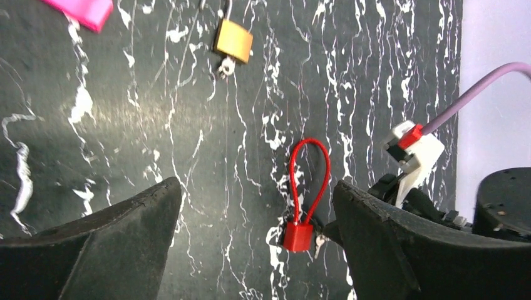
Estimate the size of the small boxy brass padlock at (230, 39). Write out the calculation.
Real size ≈ 3.8 cm
Edges: (216, 33), (251, 48)
Size in pixels = sqrt((251 - 216)^2 + (48 - 33)^2) = 38 px
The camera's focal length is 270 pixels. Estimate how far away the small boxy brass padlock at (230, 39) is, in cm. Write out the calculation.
Distance = focal length * real size / size in pixels = 270 * 3.8 / 38 = 27.0 cm
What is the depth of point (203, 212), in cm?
26.9
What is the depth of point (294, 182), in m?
0.32
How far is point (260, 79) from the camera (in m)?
0.30
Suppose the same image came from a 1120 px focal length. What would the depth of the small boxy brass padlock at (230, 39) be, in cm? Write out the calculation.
Distance = focal length * real size / size in pixels = 1120 * 3.8 / 38 = 112.0 cm
